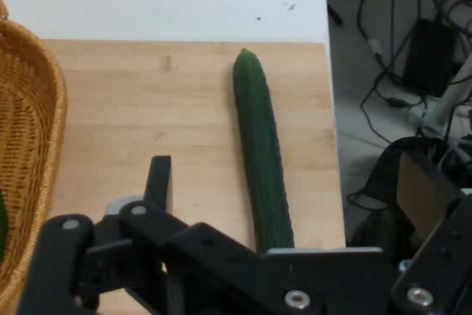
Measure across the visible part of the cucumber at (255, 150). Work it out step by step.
True size ≈ 3.7 cm
Opposite edges: (243, 152), (279, 147)
Size in pixels = sqrt((279 - 243)^2 + (152 - 147)^2) = 36 px
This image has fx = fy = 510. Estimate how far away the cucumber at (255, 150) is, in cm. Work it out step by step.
Distance = focal length * true size / size in pixels = 510 * 3.7 / 36 = 52.4 cm
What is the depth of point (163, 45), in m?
0.629
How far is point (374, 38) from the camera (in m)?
1.402
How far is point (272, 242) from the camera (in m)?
0.469
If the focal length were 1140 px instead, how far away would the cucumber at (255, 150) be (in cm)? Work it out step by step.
Distance = focal length * true size / size in pixels = 1140 * 3.7 / 36 = 117.2 cm
